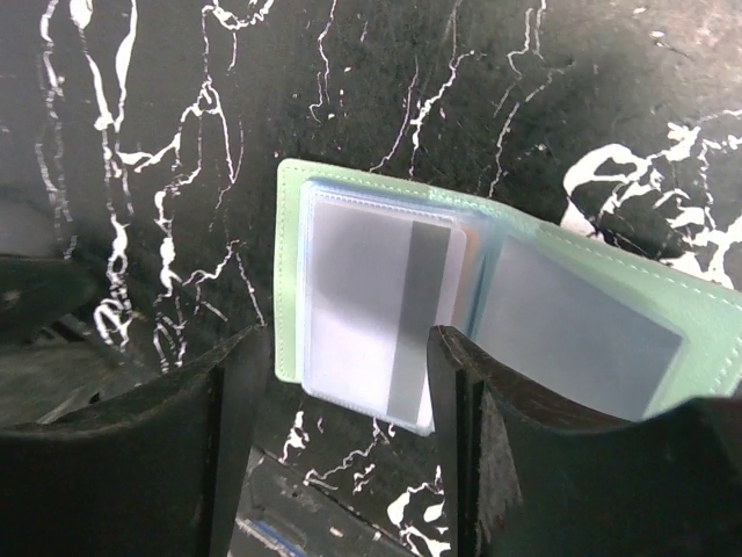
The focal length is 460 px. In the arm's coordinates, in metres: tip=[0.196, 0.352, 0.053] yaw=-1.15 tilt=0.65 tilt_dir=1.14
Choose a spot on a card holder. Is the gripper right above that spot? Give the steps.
Card holder: pixel (627, 335)
Where the gripper would land: (379, 303)
Offset right in the image ≈ 0.081 m
Offset up in the image ≈ 0.011 m (as if seen from straight overhead; perspective puts the point's pixel below the landing spot)
Image right, in the arm's axes = (cos(yaw), sin(yaw)) = (cos(-1.15), sin(-1.15)) = (0.408, -0.913)
Image up, in the arm's axes = (-sin(yaw), cos(yaw)) = (0.913, 0.408)
Move = offset right × image right + offset up × image up = 0.081 × (0.408, -0.913) + 0.011 × (0.913, 0.408) = (0.043, -0.069) m
Goal = tip + move = (0.196, 0.352) + (0.043, -0.069) = (0.239, 0.283) m
Distance to move = √(0.043² + (-0.069)²) = 0.081 m
Lined up (within 0.02 m)? 0.081 ≥ 0.02, so no
